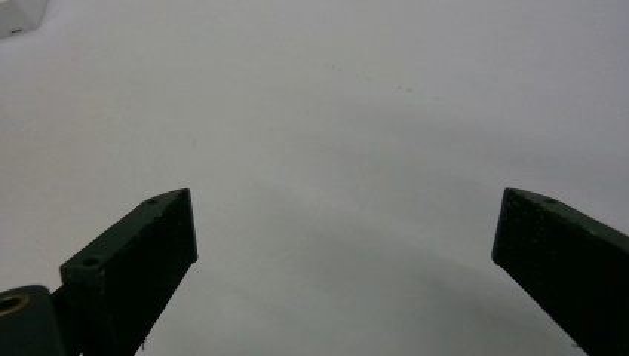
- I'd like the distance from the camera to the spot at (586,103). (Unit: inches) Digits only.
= 5.9
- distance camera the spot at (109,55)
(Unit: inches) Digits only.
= 8.7
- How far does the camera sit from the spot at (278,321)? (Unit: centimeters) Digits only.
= 11.6
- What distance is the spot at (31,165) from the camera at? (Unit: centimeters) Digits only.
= 17.3
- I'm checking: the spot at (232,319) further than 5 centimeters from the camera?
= Yes
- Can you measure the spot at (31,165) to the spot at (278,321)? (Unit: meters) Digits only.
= 0.161
